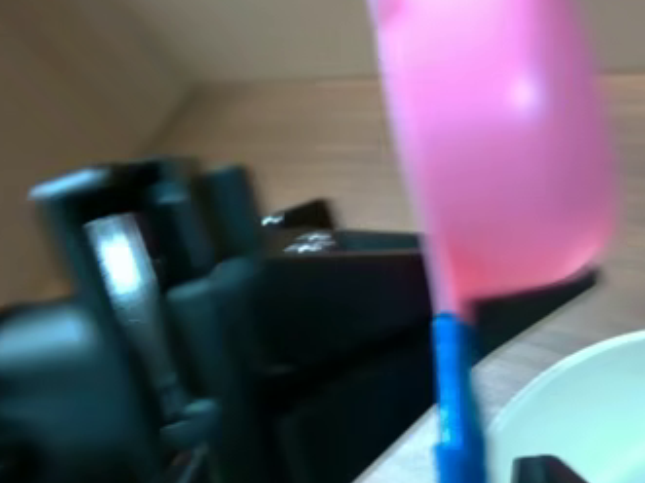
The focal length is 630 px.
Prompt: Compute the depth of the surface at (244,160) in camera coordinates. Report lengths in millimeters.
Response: 717

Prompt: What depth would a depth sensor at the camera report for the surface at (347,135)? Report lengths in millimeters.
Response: 630

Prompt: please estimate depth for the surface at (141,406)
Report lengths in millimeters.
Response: 125

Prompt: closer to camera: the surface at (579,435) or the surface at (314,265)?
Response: surface at (314,265)

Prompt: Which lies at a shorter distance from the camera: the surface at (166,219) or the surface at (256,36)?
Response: surface at (166,219)

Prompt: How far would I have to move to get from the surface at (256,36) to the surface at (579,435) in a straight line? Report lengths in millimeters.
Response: 589

